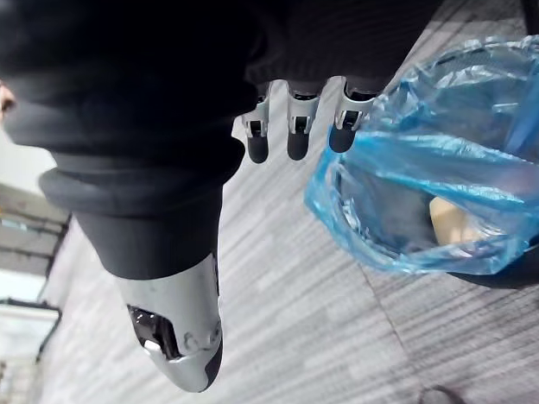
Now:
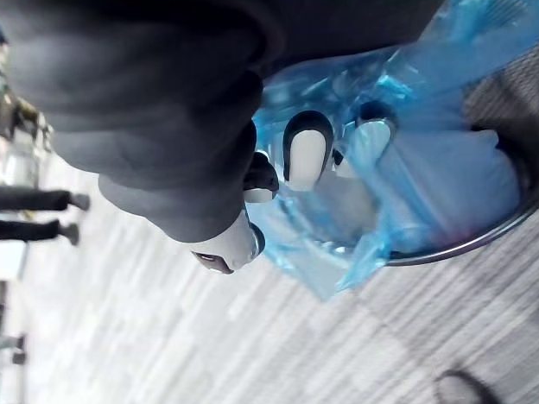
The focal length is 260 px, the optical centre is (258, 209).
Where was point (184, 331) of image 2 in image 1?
hidden
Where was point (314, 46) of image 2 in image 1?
moved
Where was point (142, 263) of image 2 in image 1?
hidden
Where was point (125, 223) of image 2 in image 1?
hidden
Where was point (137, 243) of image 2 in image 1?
hidden
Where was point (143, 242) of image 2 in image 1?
hidden
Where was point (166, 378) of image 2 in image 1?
hidden
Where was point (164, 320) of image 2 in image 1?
hidden
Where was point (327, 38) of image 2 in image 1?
moved
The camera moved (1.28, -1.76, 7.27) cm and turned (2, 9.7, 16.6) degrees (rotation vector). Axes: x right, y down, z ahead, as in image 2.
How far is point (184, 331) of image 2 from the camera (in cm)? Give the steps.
In image 1: hidden, so can't triangulate
Estimated depth ~ 78.1 cm
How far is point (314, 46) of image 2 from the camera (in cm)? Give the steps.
In image 1: it moved, so can't triangulate
Estimated depth ~ 8.5 cm
